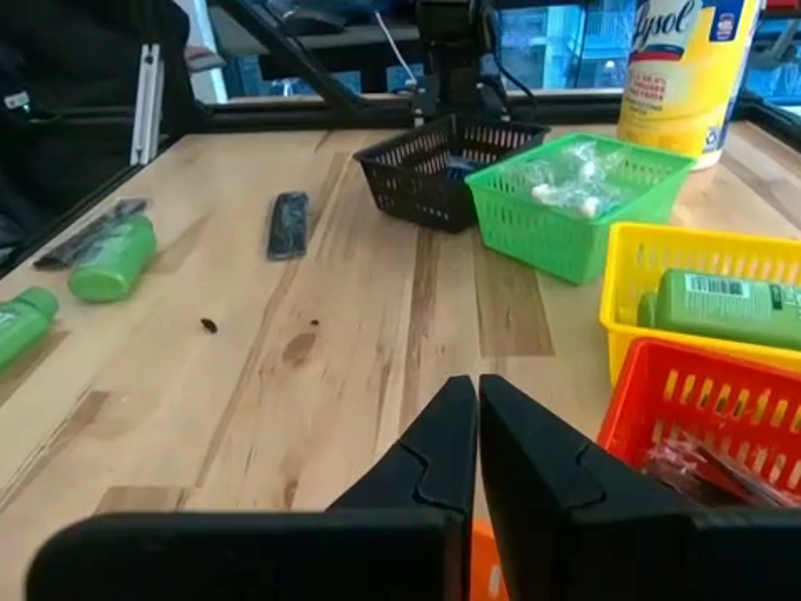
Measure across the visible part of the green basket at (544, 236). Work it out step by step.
Actual size ≈ 16.6 cm
Edge pixels: (487, 244), (693, 163)
Size in pixels = √((693 − 487)² + (244 − 163)²) = 221 px
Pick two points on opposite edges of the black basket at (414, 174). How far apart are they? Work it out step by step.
Actual size ≈ 16.4 cm
Edge pixels: (376, 205), (545, 136)
Size in pixels = √((545 − 376)² + (205 − 136)²) = 183 px
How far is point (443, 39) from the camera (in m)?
0.63
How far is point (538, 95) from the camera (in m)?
0.75
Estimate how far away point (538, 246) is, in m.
0.38
